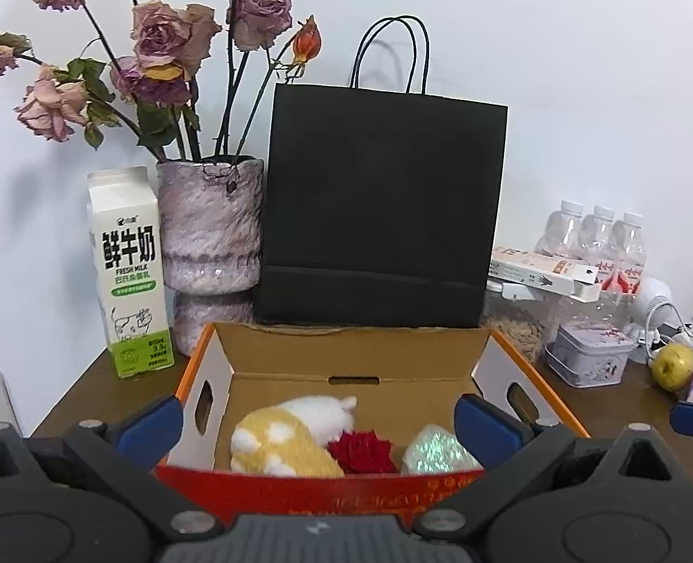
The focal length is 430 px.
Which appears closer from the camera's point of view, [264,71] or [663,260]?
[264,71]

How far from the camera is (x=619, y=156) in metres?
0.540

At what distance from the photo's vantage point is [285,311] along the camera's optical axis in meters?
0.480

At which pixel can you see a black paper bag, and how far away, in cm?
(379,208), 45.0 cm

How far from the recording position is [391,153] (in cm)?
43.3

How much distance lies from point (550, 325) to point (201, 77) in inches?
22.28

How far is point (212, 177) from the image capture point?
41.6 cm

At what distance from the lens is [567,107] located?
51.8cm

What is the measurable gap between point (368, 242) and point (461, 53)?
11.53 inches

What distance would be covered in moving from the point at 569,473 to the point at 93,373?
507 mm

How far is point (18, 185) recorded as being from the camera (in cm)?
52.0

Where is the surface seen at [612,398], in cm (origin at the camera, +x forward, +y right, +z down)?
(47.0, 35.5, 15.0)

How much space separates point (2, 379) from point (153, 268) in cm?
55.7

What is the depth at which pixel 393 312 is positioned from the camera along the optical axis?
48.1 cm

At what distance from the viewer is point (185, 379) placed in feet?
1.084

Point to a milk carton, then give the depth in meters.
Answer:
(130,272), 0.414 meters

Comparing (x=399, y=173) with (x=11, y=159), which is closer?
(x=399, y=173)

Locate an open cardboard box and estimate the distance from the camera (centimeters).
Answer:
[355, 364], 47.9 centimeters

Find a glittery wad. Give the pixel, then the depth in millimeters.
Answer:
(435, 451), 292 millimeters

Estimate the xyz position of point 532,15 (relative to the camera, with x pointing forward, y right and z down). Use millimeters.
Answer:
(473, 266, -373)

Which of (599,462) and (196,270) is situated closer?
(599,462)

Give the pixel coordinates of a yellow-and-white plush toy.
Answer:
(287, 434)
